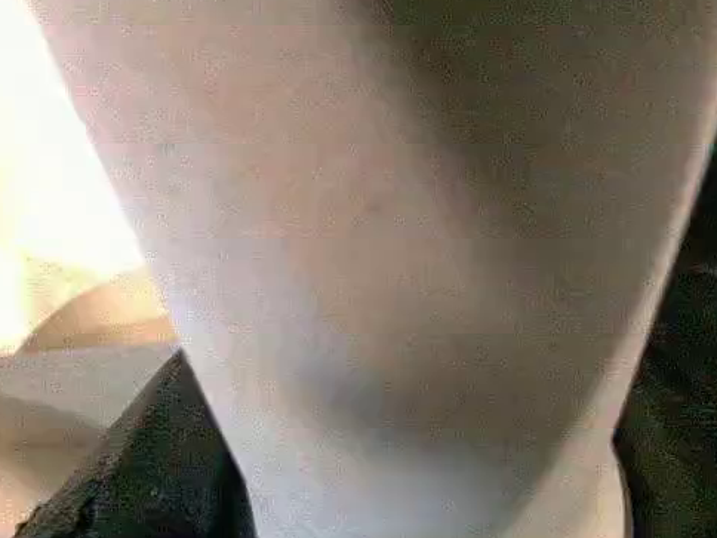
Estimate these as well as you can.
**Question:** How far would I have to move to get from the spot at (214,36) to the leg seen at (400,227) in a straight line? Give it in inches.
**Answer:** 0.7 inches

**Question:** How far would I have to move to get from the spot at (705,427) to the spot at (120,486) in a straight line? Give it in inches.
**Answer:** 2.7 inches

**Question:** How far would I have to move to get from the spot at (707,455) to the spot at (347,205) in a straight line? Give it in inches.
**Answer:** 2.2 inches

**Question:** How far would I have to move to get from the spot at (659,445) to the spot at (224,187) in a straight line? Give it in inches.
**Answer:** 2.4 inches

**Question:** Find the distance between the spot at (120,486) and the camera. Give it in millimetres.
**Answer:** 64 millimetres

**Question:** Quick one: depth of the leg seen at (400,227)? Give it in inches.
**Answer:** 1.7 inches

